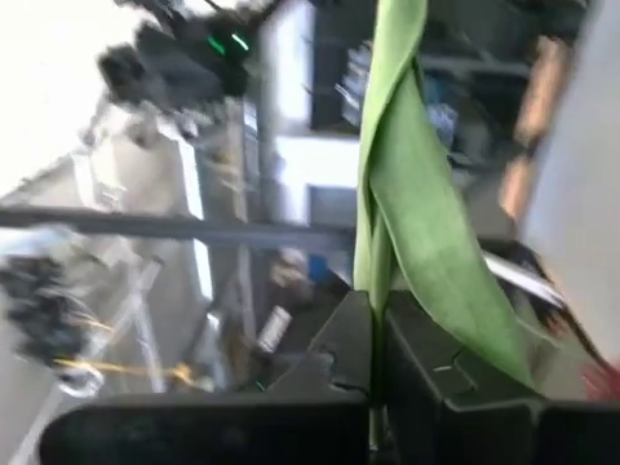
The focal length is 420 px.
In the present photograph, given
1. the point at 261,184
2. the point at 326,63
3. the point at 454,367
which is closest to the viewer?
the point at 454,367

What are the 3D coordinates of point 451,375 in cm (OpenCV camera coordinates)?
(2.2, 2.2, 6.2)

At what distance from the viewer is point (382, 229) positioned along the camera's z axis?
0.099 m

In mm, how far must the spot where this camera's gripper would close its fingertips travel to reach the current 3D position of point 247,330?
4834

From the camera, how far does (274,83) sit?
4506 mm

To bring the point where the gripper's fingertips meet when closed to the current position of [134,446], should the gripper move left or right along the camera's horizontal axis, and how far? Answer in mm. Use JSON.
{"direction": "left", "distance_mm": 34}

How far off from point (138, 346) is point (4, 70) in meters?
2.125

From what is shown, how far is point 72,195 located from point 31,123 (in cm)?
54.5

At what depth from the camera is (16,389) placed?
2.645 meters

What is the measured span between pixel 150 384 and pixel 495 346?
398.9 centimetres

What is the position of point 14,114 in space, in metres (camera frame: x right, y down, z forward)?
(-1.721, -0.691, 2.562)

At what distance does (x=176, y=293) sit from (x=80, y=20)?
2.283 m

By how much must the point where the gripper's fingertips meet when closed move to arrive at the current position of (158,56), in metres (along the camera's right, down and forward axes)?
(-0.144, -0.165, 0.247)

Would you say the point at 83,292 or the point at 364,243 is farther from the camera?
the point at 83,292

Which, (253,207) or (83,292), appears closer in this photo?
(83,292)

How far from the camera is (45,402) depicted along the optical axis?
2.856 metres

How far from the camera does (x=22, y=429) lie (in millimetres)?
2696

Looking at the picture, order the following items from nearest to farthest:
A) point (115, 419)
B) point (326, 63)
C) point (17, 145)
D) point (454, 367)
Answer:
1. point (115, 419)
2. point (454, 367)
3. point (17, 145)
4. point (326, 63)

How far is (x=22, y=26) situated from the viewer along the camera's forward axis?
8.309ft

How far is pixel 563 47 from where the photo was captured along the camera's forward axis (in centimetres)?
60.3

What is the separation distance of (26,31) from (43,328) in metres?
1.753

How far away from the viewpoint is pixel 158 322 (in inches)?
146.74

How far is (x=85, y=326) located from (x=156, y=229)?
2.538 metres

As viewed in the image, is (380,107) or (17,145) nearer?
(380,107)

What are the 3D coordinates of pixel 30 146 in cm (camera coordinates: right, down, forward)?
(-171.5, -52.8, 268.7)

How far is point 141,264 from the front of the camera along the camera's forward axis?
11.503 feet

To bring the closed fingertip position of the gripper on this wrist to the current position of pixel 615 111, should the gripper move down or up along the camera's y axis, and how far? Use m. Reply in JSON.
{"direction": "up", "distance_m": 0.166}
